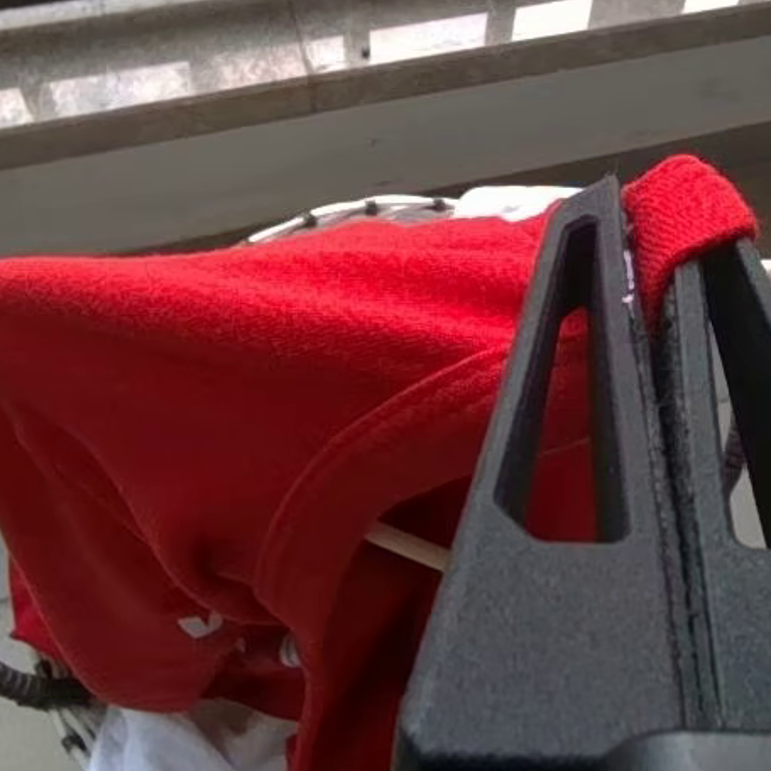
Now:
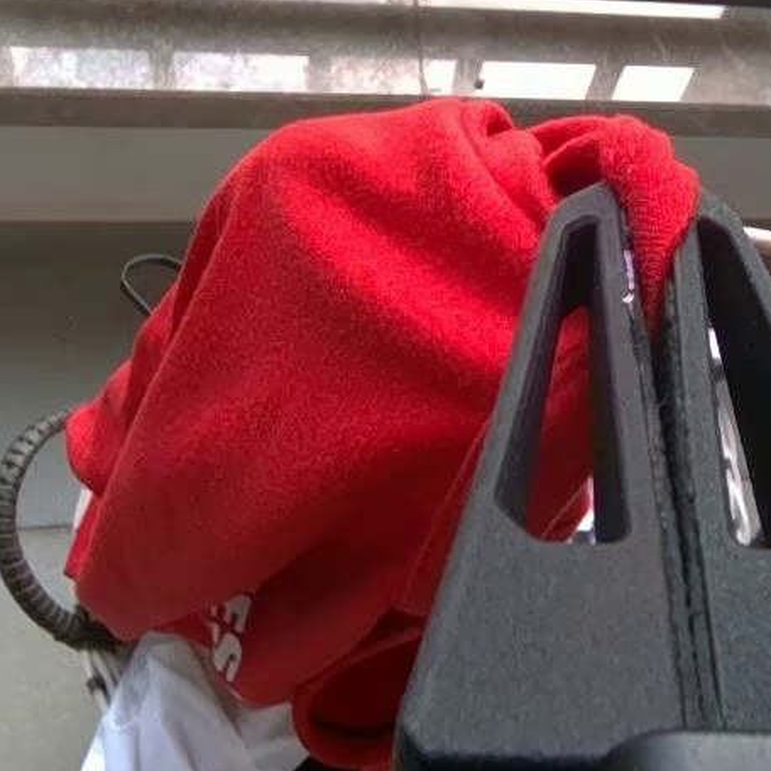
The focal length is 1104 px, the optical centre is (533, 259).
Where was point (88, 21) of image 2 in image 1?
out of view
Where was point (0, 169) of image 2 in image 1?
out of view
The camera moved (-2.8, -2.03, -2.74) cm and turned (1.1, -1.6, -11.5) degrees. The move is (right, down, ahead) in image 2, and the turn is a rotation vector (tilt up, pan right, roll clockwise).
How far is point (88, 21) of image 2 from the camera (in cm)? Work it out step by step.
Same point in image 1: out of view, so can't triangulate
Depth by eye ≈ 79.5 cm
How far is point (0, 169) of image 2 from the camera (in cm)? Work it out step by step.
Same point in image 1: out of view, so can't triangulate
Depth by eye ≈ 85.5 cm
